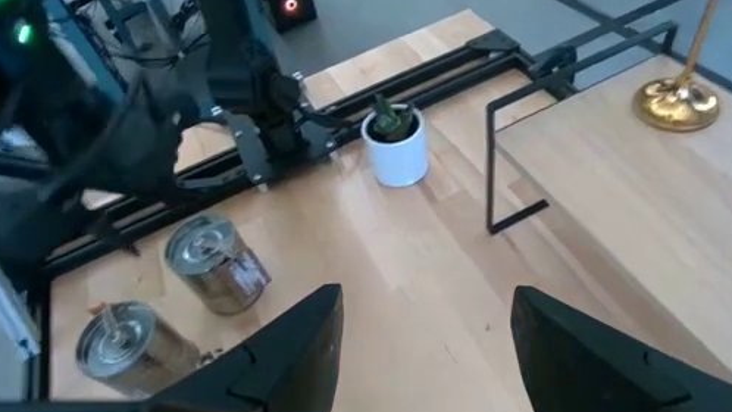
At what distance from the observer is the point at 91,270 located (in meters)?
0.627

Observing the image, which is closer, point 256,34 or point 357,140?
point 256,34

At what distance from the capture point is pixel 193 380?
6.4cm

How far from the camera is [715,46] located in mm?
1921

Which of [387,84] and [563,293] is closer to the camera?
[563,293]

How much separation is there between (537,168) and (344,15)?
251.1 centimetres

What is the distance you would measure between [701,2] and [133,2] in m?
2.968

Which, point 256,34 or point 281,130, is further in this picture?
point 281,130

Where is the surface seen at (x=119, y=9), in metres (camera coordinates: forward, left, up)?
(2.828, 1.409, 1.125)

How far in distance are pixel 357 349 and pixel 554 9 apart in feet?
7.688

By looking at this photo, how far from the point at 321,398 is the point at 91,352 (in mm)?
435

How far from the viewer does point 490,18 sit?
2.383 metres

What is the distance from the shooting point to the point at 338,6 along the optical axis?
2750 millimetres

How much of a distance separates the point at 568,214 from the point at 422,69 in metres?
0.431

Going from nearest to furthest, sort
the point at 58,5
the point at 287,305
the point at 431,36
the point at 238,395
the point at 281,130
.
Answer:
the point at 238,395 < the point at 287,305 < the point at 281,130 < the point at 431,36 < the point at 58,5

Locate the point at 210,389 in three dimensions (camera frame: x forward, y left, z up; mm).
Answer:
(61, 20, -23)

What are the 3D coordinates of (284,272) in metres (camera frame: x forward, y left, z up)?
(0.561, 0.095, -0.079)

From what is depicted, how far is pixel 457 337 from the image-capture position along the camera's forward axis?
465 millimetres

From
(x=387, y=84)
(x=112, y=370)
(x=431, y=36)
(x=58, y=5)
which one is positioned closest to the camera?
(x=112, y=370)

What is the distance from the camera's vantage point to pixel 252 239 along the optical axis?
1.989ft

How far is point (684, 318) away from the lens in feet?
0.949

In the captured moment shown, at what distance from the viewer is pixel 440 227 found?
0.557 metres

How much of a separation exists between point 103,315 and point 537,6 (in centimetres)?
247.1
